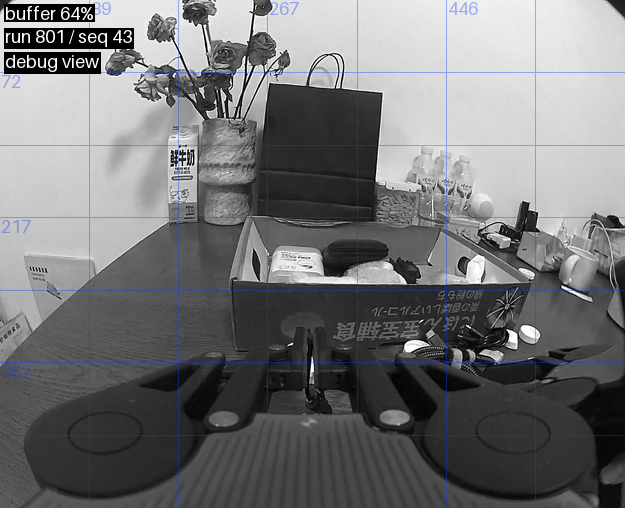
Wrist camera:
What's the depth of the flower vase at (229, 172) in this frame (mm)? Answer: around 602 millimeters
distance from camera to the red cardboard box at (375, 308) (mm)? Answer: around 249 millimeters
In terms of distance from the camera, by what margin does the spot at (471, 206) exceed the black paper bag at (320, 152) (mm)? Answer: around 119 millimeters
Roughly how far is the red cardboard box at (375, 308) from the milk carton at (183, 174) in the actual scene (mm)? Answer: around 570 millimeters
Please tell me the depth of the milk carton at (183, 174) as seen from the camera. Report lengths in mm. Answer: around 619 millimeters
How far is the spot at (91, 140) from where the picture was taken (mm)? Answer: around 648 millimeters
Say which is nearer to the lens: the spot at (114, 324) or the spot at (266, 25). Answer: the spot at (114, 324)
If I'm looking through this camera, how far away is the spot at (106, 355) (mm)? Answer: around 219 millimeters
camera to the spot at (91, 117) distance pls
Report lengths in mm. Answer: around 620 millimeters
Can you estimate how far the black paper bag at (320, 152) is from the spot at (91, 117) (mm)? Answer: around 718 millimeters
